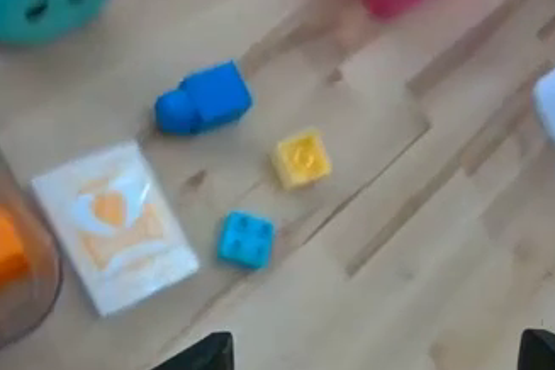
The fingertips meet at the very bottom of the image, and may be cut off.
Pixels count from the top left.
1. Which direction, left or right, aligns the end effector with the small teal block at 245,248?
Left.
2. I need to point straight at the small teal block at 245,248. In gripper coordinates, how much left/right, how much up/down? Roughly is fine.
7 centimeters left, 6 centimeters down.
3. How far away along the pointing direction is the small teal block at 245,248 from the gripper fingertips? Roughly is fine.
25 centimeters.
